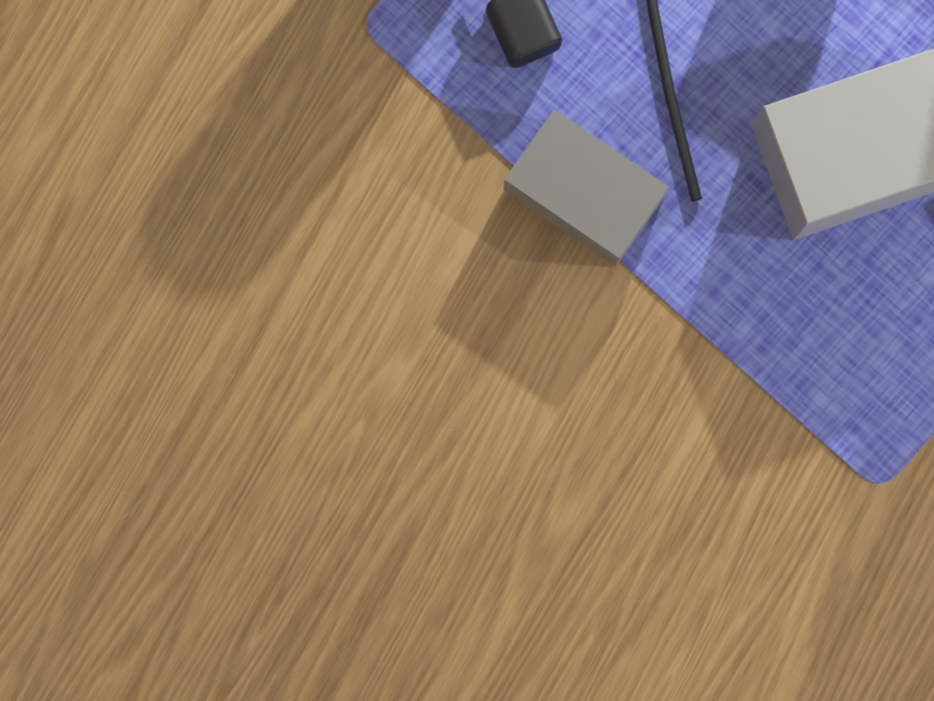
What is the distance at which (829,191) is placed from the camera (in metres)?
1.196

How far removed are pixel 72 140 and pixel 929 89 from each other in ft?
1.606

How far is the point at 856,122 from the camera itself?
3.940 feet

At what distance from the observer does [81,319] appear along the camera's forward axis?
1.238 m

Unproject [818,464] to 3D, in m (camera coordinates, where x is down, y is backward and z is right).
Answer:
(0.065, -1.228, 0.200)

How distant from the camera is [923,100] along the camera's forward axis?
1202mm

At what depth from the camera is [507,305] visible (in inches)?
48.80

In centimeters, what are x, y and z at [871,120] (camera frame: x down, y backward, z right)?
(-12.8, -120.1, 22.5)

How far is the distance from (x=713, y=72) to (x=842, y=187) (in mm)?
113

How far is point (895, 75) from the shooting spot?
1.204 m

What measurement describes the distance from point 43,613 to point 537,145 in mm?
384

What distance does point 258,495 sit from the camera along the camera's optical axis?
122.5 cm

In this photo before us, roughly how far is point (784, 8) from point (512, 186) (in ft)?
0.645

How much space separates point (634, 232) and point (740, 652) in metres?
0.243

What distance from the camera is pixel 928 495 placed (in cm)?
122.5

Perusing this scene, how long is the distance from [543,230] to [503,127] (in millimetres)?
64

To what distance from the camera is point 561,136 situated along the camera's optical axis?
1.220m

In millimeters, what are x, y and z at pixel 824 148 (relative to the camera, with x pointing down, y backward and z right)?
(-112, -1199, 198)
